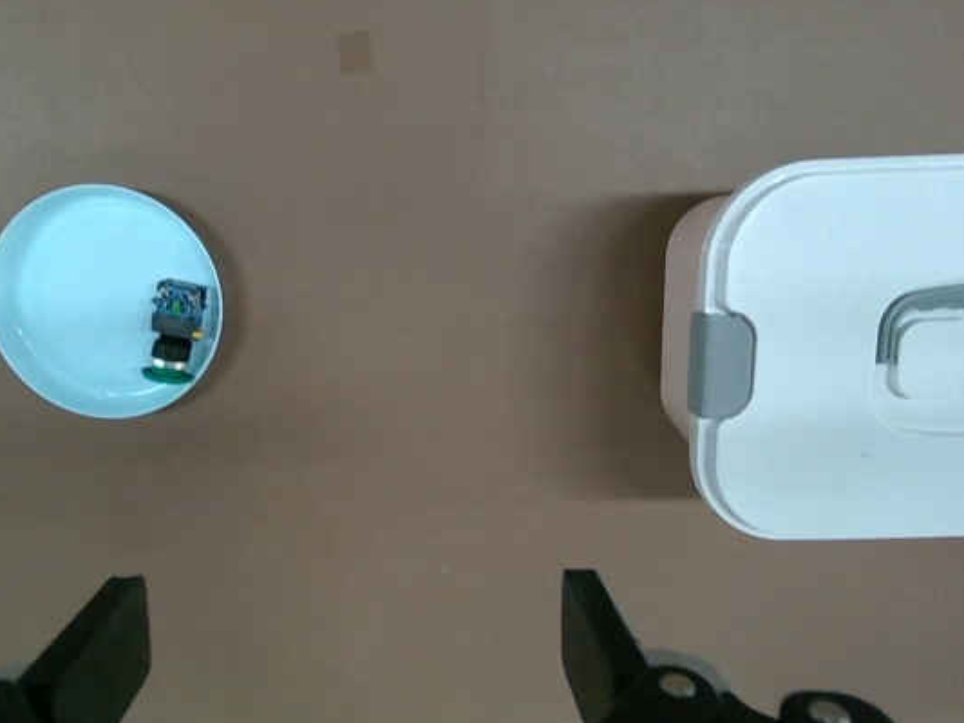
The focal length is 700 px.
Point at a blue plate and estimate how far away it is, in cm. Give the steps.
Location: (78, 262)
Edge pixels: (103, 185), (103, 416)
Apparent size = 416 - 185 = 231 px
Physical size ~ 18.4 cm
Depth = focal length * physical size / apparent size = 700 * 18.4 / 231 = 55.8 cm
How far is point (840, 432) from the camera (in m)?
0.424
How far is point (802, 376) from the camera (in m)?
0.417
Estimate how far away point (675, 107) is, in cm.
53.7
